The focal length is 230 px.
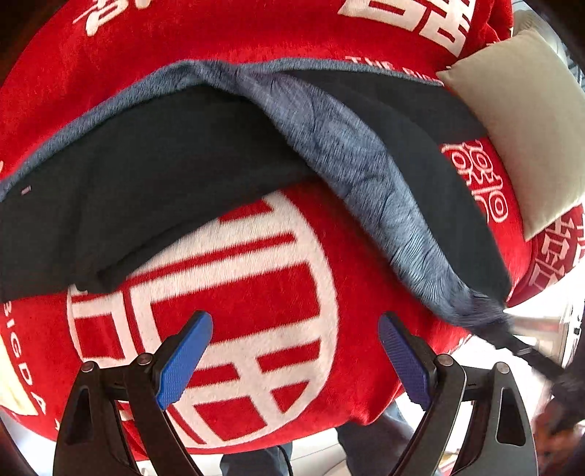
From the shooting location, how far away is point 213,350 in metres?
0.123

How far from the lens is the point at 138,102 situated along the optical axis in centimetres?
15.0

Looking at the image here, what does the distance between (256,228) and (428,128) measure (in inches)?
8.48

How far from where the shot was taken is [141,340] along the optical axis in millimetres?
116

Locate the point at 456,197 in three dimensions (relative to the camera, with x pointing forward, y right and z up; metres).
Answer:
(0.168, 0.152, 0.049)

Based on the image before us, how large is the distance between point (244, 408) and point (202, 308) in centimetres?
7.3

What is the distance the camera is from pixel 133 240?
124 millimetres

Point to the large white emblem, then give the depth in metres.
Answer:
(234,314), 0.130 metres

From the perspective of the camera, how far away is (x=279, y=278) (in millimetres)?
139

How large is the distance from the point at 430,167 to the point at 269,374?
204mm

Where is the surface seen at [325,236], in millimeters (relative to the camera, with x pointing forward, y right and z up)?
(150, 21, 8)

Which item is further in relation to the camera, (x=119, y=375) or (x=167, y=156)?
(x=167, y=156)

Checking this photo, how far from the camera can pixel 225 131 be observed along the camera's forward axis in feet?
0.490

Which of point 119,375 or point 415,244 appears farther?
point 415,244

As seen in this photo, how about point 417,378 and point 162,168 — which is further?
point 162,168

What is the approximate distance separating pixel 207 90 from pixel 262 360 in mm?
226

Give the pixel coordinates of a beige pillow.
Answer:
(523, 121)

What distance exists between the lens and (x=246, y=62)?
18.5 centimetres

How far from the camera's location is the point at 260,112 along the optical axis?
0.157 meters
